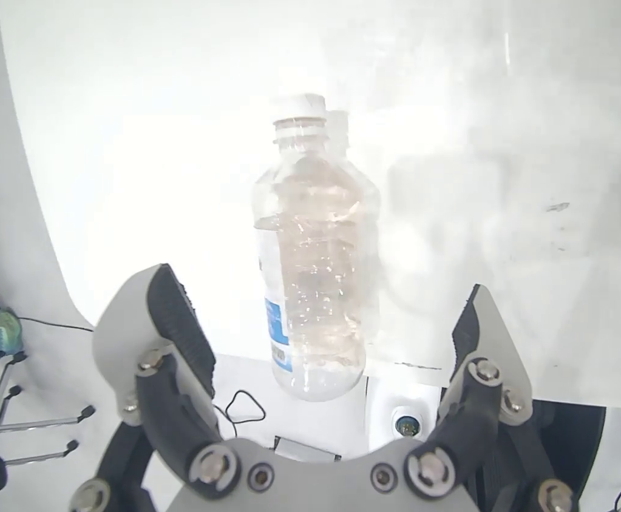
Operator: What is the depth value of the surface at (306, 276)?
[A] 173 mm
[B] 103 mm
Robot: [A] 173 mm
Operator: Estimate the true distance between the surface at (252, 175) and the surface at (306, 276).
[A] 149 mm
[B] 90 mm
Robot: [B] 90 mm
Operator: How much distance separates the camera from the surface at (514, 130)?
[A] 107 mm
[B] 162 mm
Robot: [B] 162 mm
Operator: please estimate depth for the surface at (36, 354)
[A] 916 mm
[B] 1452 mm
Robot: [B] 1452 mm
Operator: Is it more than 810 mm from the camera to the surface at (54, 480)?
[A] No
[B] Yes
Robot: [B] Yes
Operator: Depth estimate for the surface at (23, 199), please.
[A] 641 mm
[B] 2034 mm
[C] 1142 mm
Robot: [C] 1142 mm
